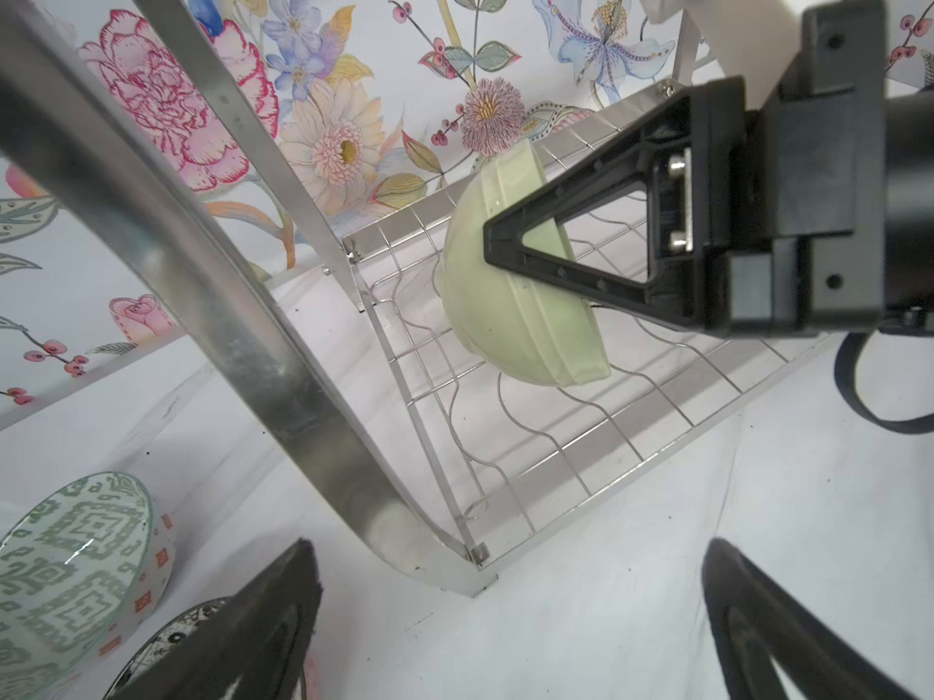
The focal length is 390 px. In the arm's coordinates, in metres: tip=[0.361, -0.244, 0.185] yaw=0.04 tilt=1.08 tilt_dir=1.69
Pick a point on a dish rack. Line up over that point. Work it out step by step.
Dish rack: at (530, 450)
Spot straight below the gripper: (551, 608)
Gap right in the picture ≈ -0.008 m
Gap up in the picture ≈ 0.093 m
Picture right, in the arm's axes = (cos(yaw), sin(yaw)) = (cos(0.04), sin(0.04)) = (0.999, 0.040)
Picture up, in the arm's axes = (-sin(yaw), cos(yaw)) = (-0.040, 0.999)
Move = gap right · picture right + gap up · picture up = -0.008 · (0.999, 0.040) + 0.093 · (-0.040, 0.999) = (-0.012, 0.093) m
Goal = tip + move = (0.361, -0.244) + (-0.012, 0.093) = (0.349, -0.151) m
Length of the move = √((-0.012)² + 0.093²) = 0.094 m
Lined up already (within 0.02 m)? 0.094 ≥ 0.02, so no
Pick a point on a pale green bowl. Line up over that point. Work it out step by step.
Pale green bowl: at (526, 324)
Spot straight below the gripper: (551, 608)
Gap right in the picture ≈ 0.004 m
Gap up in the picture ≈ 0.087 m
Picture right, in the arm's axes = (cos(yaw), sin(yaw)) = (cos(0.04), sin(0.04)) = (0.999, 0.040)
Picture up, in the arm's axes = (-sin(yaw), cos(yaw)) = (-0.040, 0.999)
Move = gap right · picture right + gap up · picture up = 0.004 · (0.999, 0.040) + 0.087 · (-0.040, 0.999) = (0.001, 0.087) m
Goal = tip + move = (0.361, -0.244) + (0.001, 0.087) = (0.362, -0.157) m
Length of the move = √(0.001² + 0.087²) = 0.087 m
Lined up already (within 0.02 m)? 0.087 ≥ 0.02, so no
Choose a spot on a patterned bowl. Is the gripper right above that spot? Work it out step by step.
Patterned bowl: at (67, 587)
Spot straight below the gripper: (551, 608)
Gap right in the picture ≈ -0.333 m
Gap up in the picture ≈ 0.016 m
Picture right, in the arm's axes = (cos(yaw), sin(yaw)) = (cos(0.04), sin(0.04)) = (0.999, 0.040)
Picture up, in the arm's axes = (-sin(yaw), cos(yaw)) = (-0.040, 0.999)
Move = gap right · picture right + gap up · picture up = -0.333 · (0.999, 0.040) + 0.016 · (-0.040, 0.999) = (-0.333, 0.003) m
Goal = tip + move = (0.361, -0.244) + (-0.333, 0.003) = (0.028, -0.241) m
Length of the move = √((-0.333)² + 0.003²) = 0.333 m
Lined up (within 0.02 m)? 0.333 ≥ 0.02, so no
